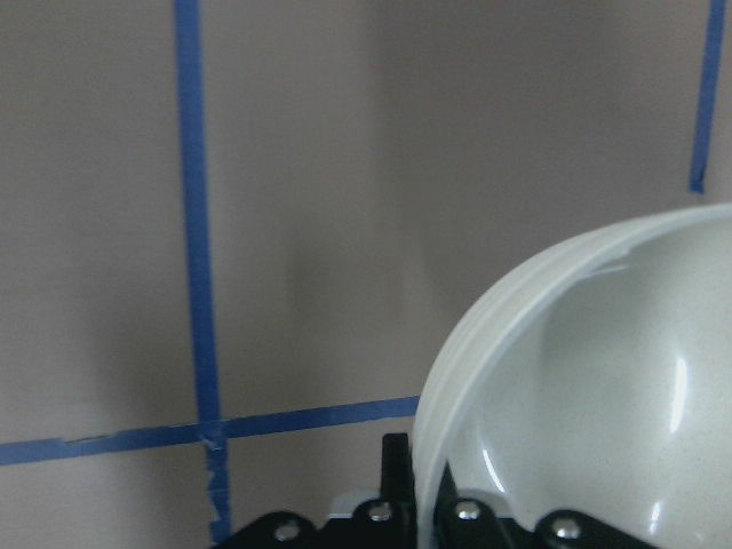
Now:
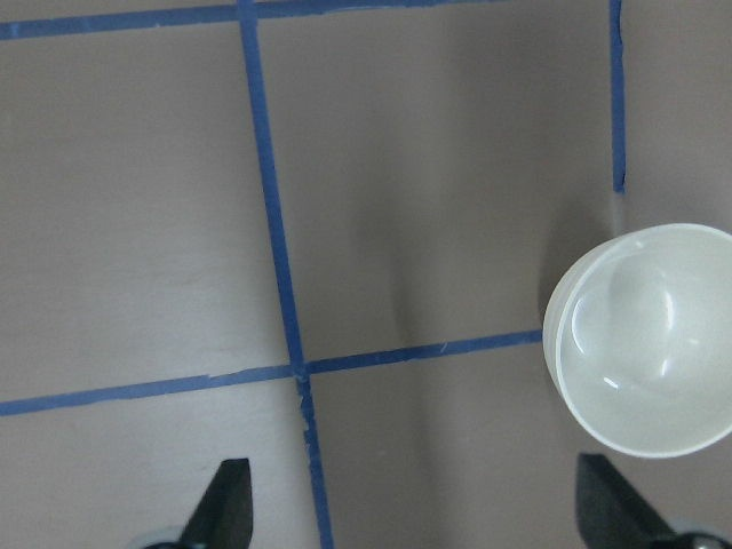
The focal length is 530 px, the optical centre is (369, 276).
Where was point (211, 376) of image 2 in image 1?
[66, 441]
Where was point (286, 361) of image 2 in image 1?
[192, 420]
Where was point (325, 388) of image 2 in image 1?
[251, 459]
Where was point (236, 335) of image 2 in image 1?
[109, 378]
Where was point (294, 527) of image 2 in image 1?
out of view
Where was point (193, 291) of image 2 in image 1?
[38, 304]
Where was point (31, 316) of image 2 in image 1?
out of view
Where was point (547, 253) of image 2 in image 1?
hidden
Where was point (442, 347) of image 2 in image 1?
hidden
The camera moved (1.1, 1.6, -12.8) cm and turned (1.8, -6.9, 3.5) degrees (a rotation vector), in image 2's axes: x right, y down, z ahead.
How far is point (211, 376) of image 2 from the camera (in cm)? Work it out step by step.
In image 1: (66, 441)
Lens distortion: small
With the camera's turn undone = (66, 441) rotated by (-1.8, 6.9, -3.5) degrees = (153, 465)
Parallax in y = 465 - 376 = 89 px
Pixels from centre = 465 - 276 = 189 px
Depth = (focal length × move down - pixels from centre × move ahead) / parallax = (530 × 1.6 - 189 × (-12.8)) / 89 = (848 - (-2419.2)) / 89 = 3267.2 / 89 = 36.7 cm
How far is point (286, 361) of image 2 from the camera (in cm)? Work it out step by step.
In image 1: (192, 420)
Lens distortion: small
With the camera's turn undone = (192, 420) rotated by (-1.8, 6.9, -3.5) degrees = (269, 442)
Parallax in y = 442 - 361 = 81 px
Pixels from centre = 442 - 276 = 166 px
Depth = (focal length × move down - pixels from centre × move ahead) / parallax = (530 × 1.6 - 166 × (-12.8)) / 81 = (848 - (-2124.8)) / 81 = 2972.8 / 81 = 36.7 cm
